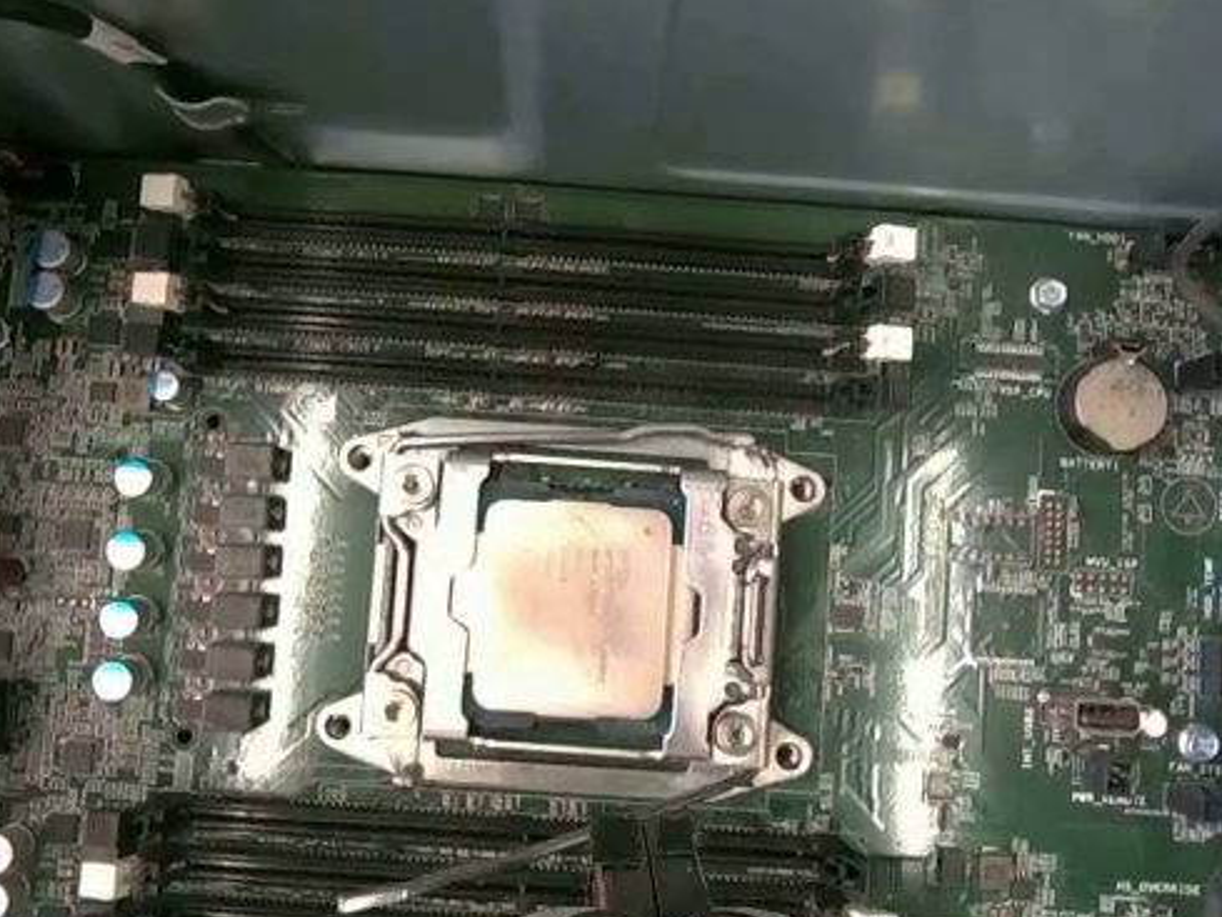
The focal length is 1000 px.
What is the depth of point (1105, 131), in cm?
17.8
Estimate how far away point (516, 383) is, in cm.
21.0
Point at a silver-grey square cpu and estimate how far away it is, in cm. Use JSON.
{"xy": [573, 598], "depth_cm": 20.0}
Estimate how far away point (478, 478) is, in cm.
20.4
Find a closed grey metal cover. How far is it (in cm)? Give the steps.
Location: (750, 588)
Endpoints: (559, 794), (577, 424)
Apparent span = sqrt((577 - 559)^2 + (794 - 424)^2) = 370 px
Actual span: about 7.6 cm
Depth = focal length * actual span / apparent span = 1000 * 7.6 / 370 = 20.5 cm
